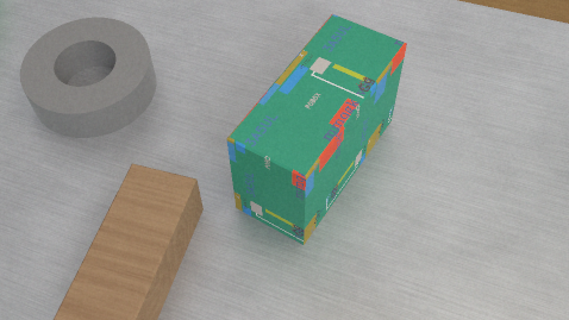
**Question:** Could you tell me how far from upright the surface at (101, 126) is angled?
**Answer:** 0°.

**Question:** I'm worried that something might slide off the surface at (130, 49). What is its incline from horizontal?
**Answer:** 0°.

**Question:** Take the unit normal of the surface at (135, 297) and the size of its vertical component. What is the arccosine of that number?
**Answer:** 2°.

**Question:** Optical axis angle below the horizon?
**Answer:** 54°.

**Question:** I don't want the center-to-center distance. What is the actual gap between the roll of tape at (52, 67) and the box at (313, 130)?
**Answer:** 74 mm.

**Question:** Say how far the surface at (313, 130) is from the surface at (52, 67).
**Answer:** 151 mm.

